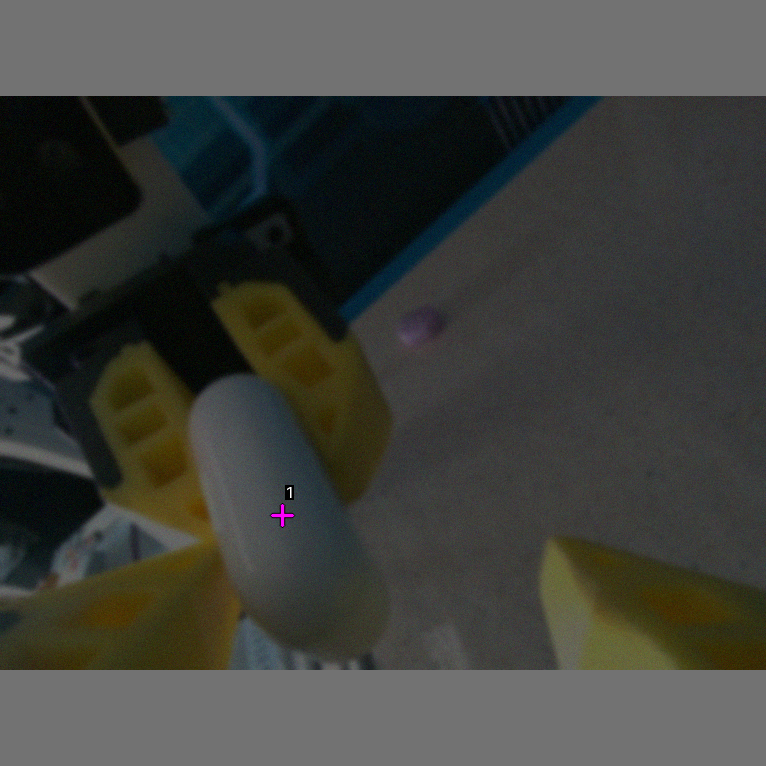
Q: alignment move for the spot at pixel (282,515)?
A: Translate 1.8 cm left and 2.2 cm up.
